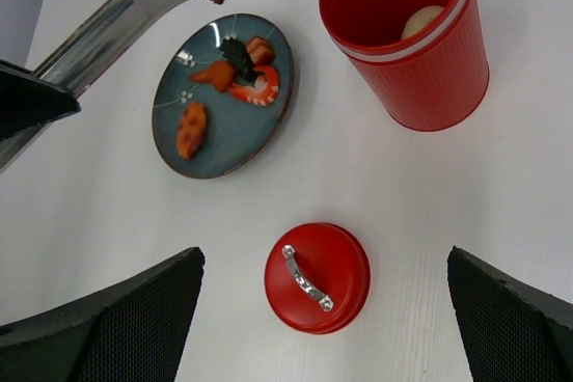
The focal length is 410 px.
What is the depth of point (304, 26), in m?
0.486
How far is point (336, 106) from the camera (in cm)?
44.3
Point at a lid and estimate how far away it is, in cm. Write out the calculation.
Location: (314, 278)
Opposite edges: (317, 223), (317, 334)
Size in pixels = 334 - 223 = 111 px
True size: about 10.5 cm
Distance = focal length * true size / size in pixels = 410 * 10.5 / 111 = 38.8 cm
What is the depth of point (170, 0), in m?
0.249
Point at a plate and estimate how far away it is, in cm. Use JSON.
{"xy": [208, 158], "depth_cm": 48.6}
